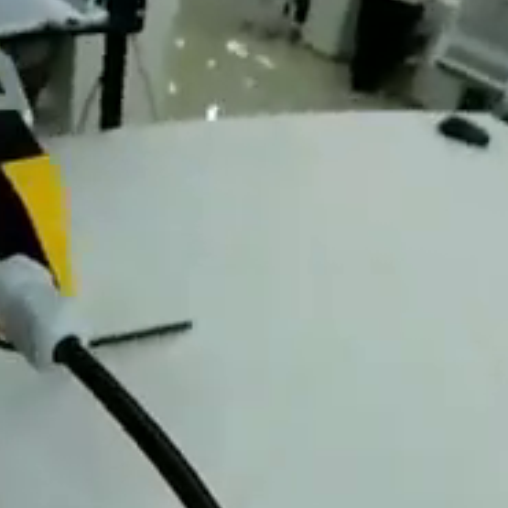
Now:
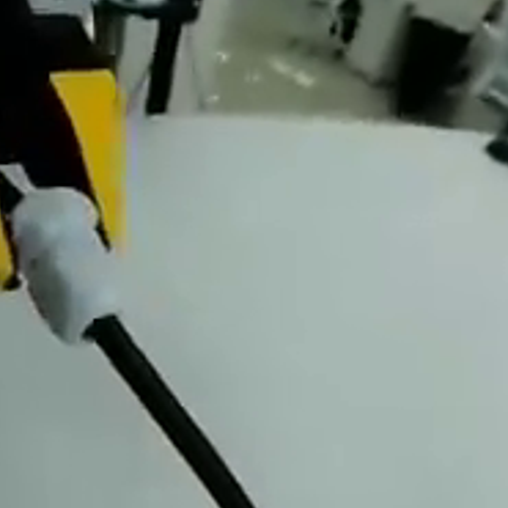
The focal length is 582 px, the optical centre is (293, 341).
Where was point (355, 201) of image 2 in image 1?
[308, 198]
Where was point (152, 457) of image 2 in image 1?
[127, 472]
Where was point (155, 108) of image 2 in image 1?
[109, 122]
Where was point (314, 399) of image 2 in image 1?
[274, 402]
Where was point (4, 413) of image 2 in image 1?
out of view
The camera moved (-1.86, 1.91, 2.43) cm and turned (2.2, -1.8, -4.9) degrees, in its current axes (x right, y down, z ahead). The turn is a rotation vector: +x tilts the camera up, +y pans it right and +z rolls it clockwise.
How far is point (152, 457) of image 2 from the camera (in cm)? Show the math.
In image 1: (127, 472)
Lens distortion: too large to triangulate
Depth by eye ≈ 30.7 cm
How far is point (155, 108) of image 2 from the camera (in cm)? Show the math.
In image 1: (109, 122)
Lens distortion: too large to triangulate
Depth by eye ≈ 78.3 cm
